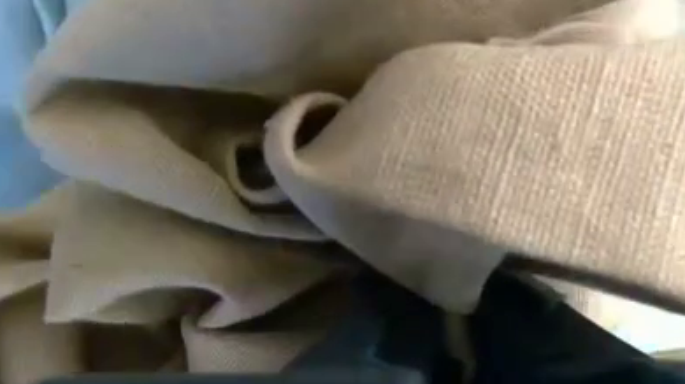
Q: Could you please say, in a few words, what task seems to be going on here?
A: Handling or folding fabric
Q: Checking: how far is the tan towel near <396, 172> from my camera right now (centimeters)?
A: 6.9 cm
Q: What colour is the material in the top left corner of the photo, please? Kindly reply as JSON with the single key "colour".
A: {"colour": "light blue"}
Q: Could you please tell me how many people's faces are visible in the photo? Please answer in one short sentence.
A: There are no faces visible in the photo.
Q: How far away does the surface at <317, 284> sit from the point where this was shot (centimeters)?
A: 9.9 cm
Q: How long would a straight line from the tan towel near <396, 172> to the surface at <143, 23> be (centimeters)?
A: 4.1 cm
